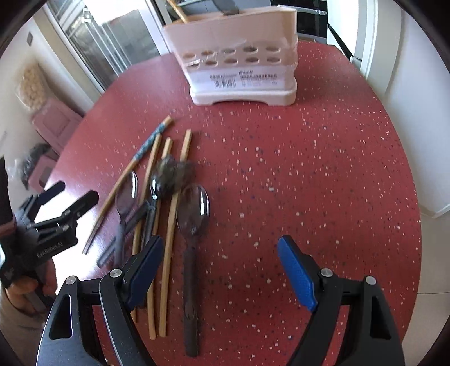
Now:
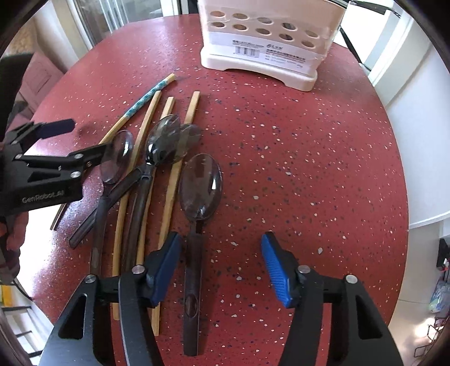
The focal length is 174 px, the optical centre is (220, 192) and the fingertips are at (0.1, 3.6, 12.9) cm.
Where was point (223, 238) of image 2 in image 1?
[215, 252]
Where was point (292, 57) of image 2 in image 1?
[265, 77]
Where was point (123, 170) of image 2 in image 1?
[136, 203]
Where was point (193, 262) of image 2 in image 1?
[188, 273]
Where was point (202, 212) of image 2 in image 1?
[193, 232]
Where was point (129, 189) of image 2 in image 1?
[141, 218]
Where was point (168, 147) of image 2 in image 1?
[167, 183]
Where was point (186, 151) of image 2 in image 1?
[184, 183]
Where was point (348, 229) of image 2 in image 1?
[342, 233]
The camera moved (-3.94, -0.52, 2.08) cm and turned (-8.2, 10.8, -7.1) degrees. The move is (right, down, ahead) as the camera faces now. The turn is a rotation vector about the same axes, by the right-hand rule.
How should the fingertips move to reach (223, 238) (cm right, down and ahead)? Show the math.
Same point in image 1: (215, 252)
Lens distortion: small
Without the rotation = (215, 252) rotated by (8.2, -10.8, 7.1) degrees = (177, 223)
Disparity in x = 177 - 223 = -46 px
Pixels from centre = 177 - 220 = -43 px
Depth = (focal length * move right - pixels from centre * move ahead) / disparity = (174 * (-3.94) - (-43) * 2.08) / (-46) = (-685.56 - (-89.44)) / (-46) = -596.12 / (-46) = 13.0 cm
Right of the camera = (x - centre x) * depth / focal length = (223 - 220) * 13.0 / 174 = 0.2 cm
Down from the camera = (y - centre y) * depth / focal length = (238 - 192) * 13.0 / 174 = 3.4 cm
Offset = (right, down, depth) - fingertips = (0.2, 3.4, 13.0) - (0.1, 3.6, 12.9) = (0.1, -0.2, 0.1) cm
If I closed now, would that point be between the fingertips? yes
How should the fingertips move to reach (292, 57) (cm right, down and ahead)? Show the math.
Same point in image 1: (265, 77)
Lens distortion: too large to triangulate
Estimated depth: about 13.6 cm
Right of the camera: about 8.0 cm
Down from the camera: about -14.9 cm
Offset = (right, down, depth) - fingertips = (8.0, -14.9, 13.6) - (0.1, 3.6, 12.9) = (7.9, -18.5, 0.7) cm
If I closed now, would that point be between the fingertips? no
